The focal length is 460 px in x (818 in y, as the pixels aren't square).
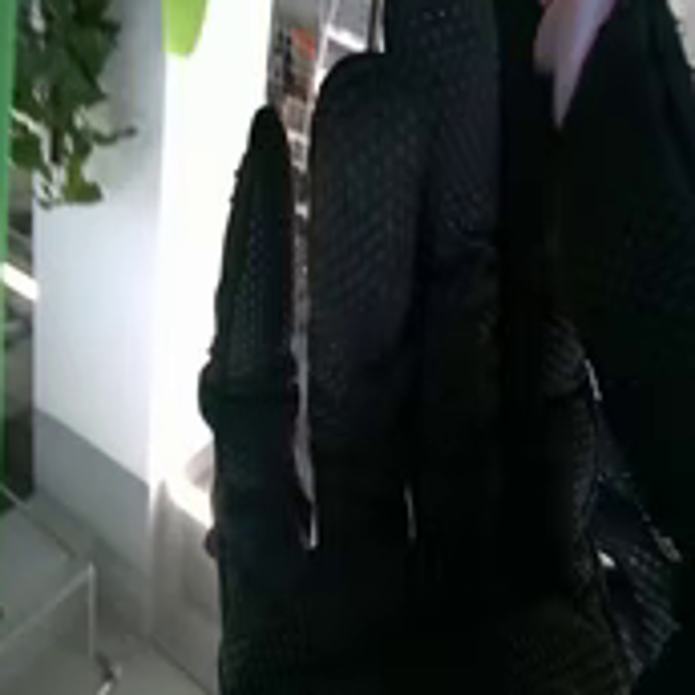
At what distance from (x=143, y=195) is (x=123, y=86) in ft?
1.391

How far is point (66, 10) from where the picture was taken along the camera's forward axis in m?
3.061

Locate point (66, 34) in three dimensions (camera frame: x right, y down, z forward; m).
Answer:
(-1.791, -1.128, 3.101)

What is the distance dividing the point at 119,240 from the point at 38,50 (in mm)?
788

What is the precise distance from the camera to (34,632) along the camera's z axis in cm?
345.2

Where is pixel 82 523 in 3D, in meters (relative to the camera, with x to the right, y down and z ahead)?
(-2.149, 0.813, 3.868)

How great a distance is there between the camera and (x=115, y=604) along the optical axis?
3.867m

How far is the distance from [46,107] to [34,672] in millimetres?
2261

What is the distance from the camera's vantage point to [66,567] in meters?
3.719

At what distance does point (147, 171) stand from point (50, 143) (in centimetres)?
68.4

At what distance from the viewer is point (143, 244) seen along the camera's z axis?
3.368m

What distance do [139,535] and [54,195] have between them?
153.9cm

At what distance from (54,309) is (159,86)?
139.4cm

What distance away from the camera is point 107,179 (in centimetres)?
340.5

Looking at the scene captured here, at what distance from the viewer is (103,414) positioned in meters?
3.675

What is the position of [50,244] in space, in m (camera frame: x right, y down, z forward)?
(-2.231, -0.434, 3.635)

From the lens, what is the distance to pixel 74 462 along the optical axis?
12.524 feet

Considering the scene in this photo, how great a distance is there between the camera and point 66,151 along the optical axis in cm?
337.6
